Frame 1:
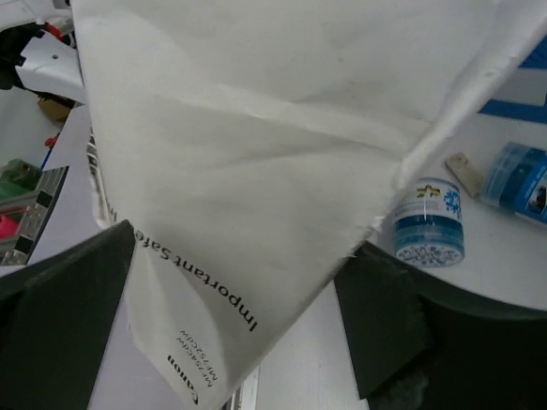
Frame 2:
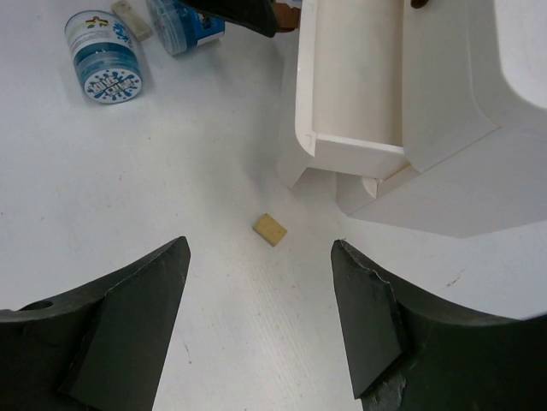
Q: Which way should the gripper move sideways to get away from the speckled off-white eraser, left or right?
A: right
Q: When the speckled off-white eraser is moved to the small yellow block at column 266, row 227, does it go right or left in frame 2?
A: right
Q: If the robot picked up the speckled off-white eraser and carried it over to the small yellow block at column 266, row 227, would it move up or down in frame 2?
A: down
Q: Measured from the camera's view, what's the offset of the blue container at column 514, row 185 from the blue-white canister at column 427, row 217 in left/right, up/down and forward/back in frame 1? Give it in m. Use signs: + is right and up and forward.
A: [0.073, 0.031, -0.014]
